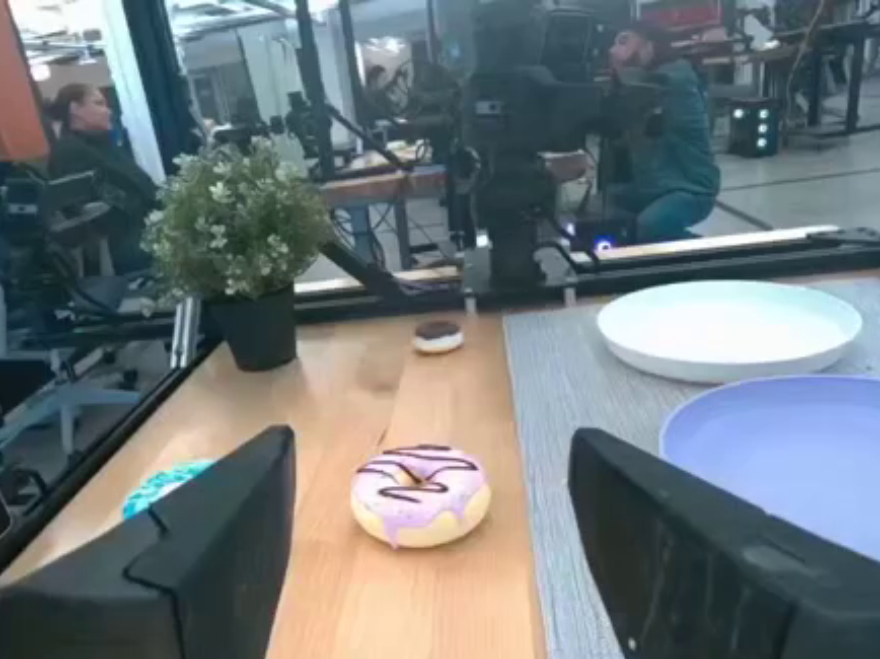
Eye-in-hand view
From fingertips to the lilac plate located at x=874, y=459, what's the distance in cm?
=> Approx. 38.9 centimeters
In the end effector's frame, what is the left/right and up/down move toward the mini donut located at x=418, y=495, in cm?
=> Right: 1.9 centimeters, down: 14.3 centimeters
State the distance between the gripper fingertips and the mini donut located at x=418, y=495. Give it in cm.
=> Approx. 26.9 centimeters
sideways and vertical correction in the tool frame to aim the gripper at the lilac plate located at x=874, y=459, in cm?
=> Right: 28.2 centimeters, down: 12.6 centimeters
